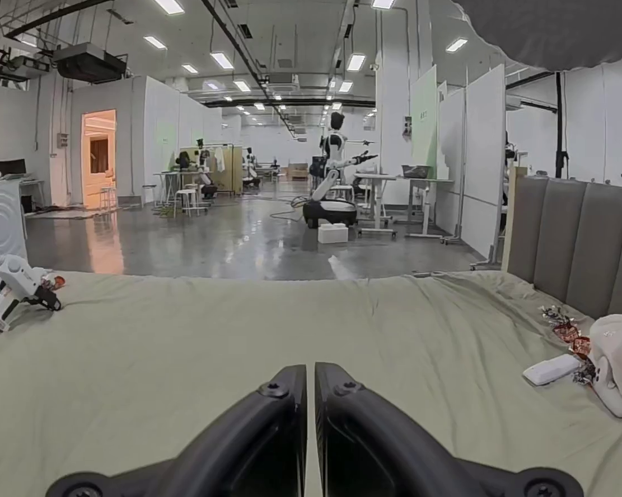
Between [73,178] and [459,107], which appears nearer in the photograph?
[459,107]

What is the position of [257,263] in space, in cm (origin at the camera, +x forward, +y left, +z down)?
(289.9, 48.9, 14.1)

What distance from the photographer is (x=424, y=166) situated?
11.883ft

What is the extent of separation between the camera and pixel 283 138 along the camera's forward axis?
689.9 centimetres

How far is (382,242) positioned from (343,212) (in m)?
0.674

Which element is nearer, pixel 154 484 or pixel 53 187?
pixel 154 484

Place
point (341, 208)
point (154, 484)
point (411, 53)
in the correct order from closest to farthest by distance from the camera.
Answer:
point (154, 484) < point (341, 208) < point (411, 53)

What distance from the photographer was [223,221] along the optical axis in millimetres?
4810

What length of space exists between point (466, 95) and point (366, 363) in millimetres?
3384

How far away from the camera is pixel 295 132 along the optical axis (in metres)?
6.865

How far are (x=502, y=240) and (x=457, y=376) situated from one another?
2.516 meters

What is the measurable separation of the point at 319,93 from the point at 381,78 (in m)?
2.089

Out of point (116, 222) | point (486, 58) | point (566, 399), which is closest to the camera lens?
point (566, 399)

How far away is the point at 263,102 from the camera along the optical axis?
6.715m

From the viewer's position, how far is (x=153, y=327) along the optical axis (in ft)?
2.254

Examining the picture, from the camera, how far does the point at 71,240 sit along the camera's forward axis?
11.855 feet

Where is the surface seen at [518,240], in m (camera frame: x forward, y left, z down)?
(0.946, -0.712, -0.018)

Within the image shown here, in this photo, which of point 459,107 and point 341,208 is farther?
point 341,208

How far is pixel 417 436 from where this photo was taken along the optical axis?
0.062 metres

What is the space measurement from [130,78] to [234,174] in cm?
342.5

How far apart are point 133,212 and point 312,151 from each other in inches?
158.48

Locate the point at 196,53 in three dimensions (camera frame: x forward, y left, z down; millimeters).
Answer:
(6437, 2824, -4672)

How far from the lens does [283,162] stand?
22.916ft
